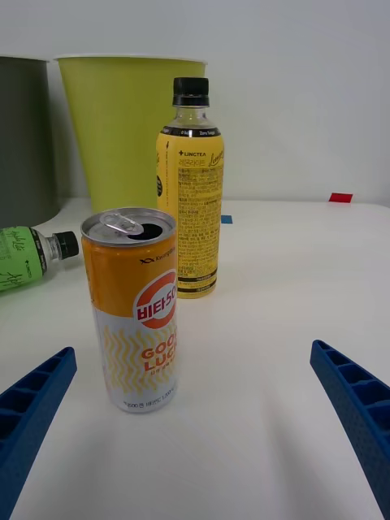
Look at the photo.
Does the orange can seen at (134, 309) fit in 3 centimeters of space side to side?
nope
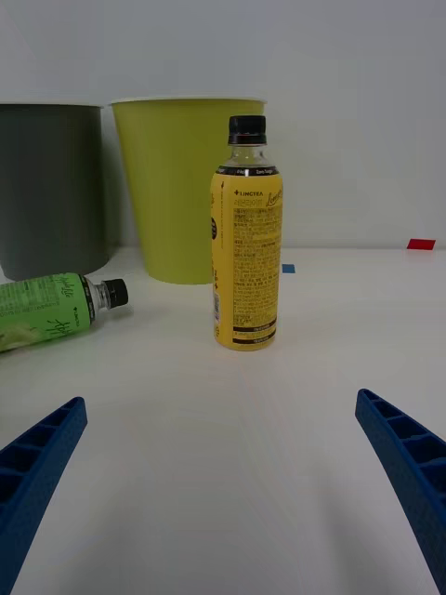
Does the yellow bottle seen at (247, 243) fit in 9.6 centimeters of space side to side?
yep
